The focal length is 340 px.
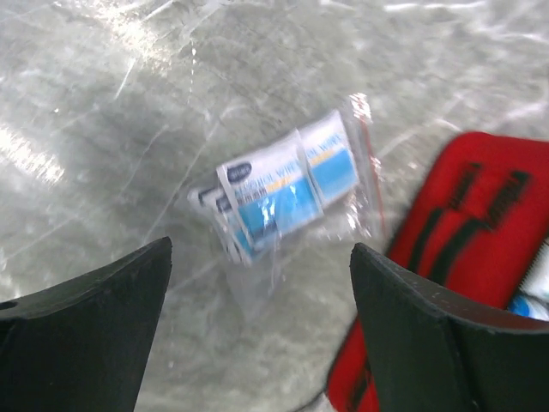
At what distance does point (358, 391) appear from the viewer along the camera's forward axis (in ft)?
0.762

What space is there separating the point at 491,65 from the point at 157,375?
31.0cm

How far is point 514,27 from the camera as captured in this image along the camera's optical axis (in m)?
0.235

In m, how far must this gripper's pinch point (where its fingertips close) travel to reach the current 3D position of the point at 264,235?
0.037

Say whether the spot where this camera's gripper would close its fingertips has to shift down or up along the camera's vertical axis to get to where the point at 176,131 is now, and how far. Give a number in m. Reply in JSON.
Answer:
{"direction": "up", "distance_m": 0.056}

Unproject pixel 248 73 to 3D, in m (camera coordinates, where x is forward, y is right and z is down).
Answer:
(0.174, -0.013, -0.070)

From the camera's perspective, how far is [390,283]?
9.9cm

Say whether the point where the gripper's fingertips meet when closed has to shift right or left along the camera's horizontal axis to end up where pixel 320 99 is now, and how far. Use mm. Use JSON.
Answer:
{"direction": "right", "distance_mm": 33}

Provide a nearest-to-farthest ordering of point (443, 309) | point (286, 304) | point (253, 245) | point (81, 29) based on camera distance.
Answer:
point (443, 309) < point (81, 29) < point (253, 245) < point (286, 304)

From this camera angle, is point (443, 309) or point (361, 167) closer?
point (443, 309)

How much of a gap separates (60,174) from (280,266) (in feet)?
0.438

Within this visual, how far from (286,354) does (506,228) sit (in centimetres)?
16.5

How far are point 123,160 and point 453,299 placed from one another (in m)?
0.150

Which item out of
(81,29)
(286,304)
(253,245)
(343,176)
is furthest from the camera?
(286,304)

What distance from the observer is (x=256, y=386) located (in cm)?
24.4

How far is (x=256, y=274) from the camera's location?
21.3 centimetres

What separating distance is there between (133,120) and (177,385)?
167 mm

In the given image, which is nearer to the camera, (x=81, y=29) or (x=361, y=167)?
(x=81, y=29)

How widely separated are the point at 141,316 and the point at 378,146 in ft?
0.569

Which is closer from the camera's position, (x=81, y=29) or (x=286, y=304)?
(x=81, y=29)

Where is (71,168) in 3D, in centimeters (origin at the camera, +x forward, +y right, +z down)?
(15.6, -9.4, -1.8)

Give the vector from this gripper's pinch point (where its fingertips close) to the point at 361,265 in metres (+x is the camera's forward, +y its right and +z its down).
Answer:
(-0.016, 0.041, 0.005)

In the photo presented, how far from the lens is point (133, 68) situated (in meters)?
0.153

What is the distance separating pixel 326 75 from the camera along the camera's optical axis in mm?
191

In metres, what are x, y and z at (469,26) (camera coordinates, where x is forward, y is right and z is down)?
(0.220, 0.130, -0.120)

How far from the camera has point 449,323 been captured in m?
0.067

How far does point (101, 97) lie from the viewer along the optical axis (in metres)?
0.152
